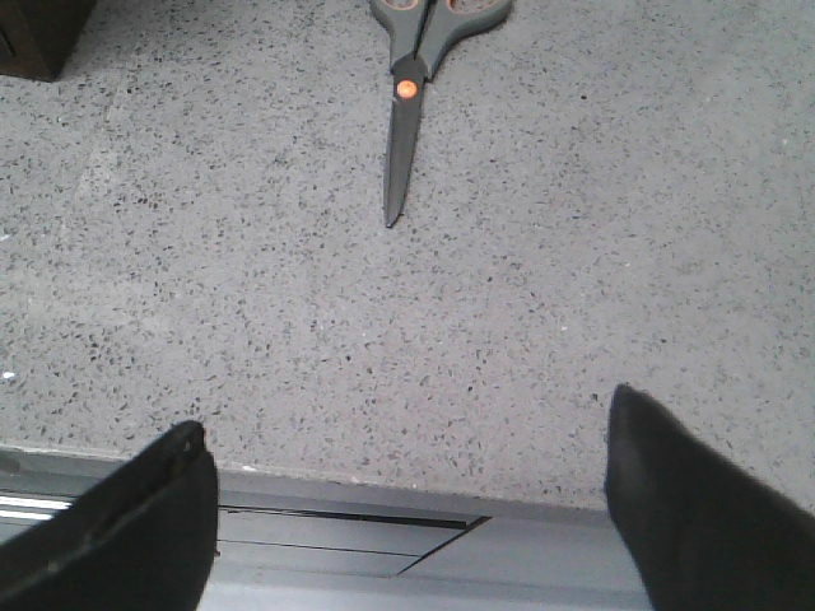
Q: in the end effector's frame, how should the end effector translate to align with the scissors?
right: 0.007 m, up: 0.084 m

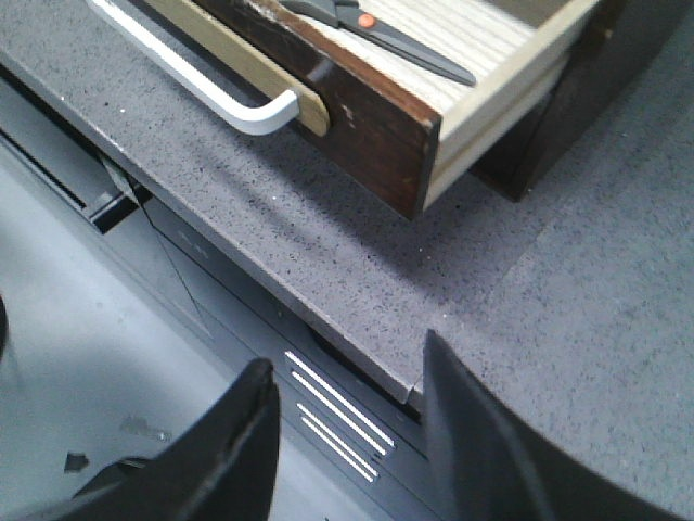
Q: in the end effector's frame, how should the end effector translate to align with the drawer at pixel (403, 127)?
right: 0.021 m, up: 0.039 m

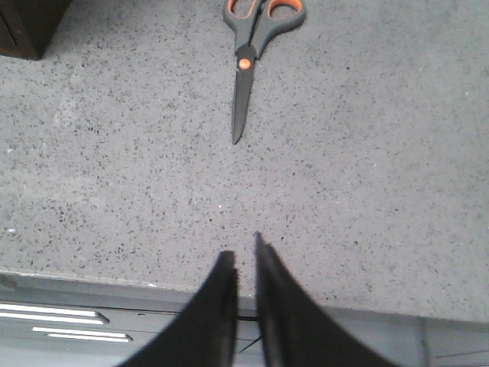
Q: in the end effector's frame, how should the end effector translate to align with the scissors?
right: 0.008 m, up: 0.075 m

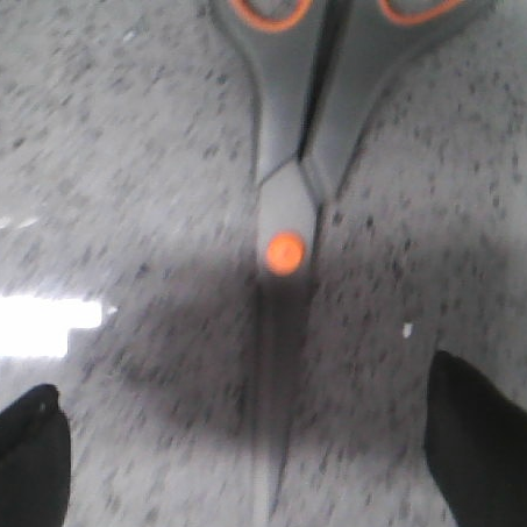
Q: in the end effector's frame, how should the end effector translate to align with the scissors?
right: 0.018 m, up: 0.068 m

